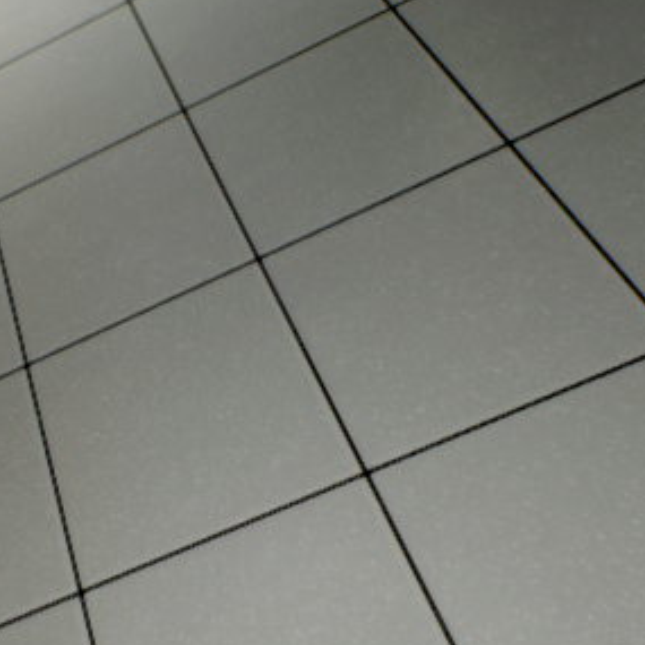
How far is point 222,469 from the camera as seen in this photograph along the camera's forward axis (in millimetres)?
1181

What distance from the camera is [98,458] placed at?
123 cm

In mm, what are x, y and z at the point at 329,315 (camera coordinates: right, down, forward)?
(4, -4, 1337)

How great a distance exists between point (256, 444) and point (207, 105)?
2.88 ft

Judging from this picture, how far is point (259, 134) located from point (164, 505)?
33.6 inches

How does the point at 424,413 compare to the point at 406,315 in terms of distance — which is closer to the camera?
the point at 424,413

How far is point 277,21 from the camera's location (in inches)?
73.1

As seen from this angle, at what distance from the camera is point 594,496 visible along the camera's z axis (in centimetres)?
108

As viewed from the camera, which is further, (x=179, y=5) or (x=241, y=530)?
(x=179, y=5)

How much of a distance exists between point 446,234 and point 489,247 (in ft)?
0.26

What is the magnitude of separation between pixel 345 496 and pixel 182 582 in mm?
290

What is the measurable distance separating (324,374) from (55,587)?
581mm

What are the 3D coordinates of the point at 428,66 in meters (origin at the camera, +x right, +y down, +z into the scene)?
(0.20, -0.50, 1.67)

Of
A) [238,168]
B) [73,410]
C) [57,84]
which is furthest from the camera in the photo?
[57,84]

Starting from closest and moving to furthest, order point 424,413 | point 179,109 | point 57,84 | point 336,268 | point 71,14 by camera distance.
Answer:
point 424,413 < point 336,268 < point 179,109 < point 57,84 < point 71,14

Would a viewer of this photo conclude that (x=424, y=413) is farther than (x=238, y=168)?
No

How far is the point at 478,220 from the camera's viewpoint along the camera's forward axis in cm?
141

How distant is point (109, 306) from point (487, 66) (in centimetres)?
89

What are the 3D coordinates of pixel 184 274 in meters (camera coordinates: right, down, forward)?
(-0.28, -0.09, 1.45)

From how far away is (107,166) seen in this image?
1672 millimetres

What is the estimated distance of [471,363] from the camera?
1.24 meters

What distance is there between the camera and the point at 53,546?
3.72ft

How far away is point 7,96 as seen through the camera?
1898 mm
